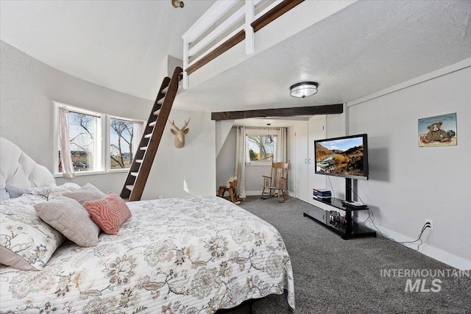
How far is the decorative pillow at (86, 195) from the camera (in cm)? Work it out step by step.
Edges: (62, 193), (105, 195)
Real size ≈ 34.6 cm
Size in the image = √((105 − 62)² + (195 − 193)²) = 43 px
Focal length ≈ 210 px
Distance = focal length × real size / size in the image = 210 × 34.6 / 43 = 169.0 cm
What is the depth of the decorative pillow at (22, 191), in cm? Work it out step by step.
Edges: (5, 186), (50, 187)
Real size ≈ 33.7 cm
Size in the image = √((50 − 5)² + (187 − 186)²) = 45 px
Distance = focal length × real size / size in the image = 210 × 33.7 / 45 = 157.3 cm
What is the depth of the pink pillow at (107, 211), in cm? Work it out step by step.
Edges: (86, 201), (115, 234)
Real size ≈ 30.7 cm
Size in the image = √((115 − 86)² + (234 − 201)²) = 44 px
Distance = focal length × real size / size in the image = 210 × 30.7 / 44 = 146.5 cm
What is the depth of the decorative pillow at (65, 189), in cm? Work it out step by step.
Edges: (47, 198), (81, 186)
Real size ≈ 29.2 cm
Size in the image = √((81 − 47)² + (198 − 186)²) = 36 px
Distance = focal length × real size / size in the image = 210 × 29.2 / 36 = 170.3 cm
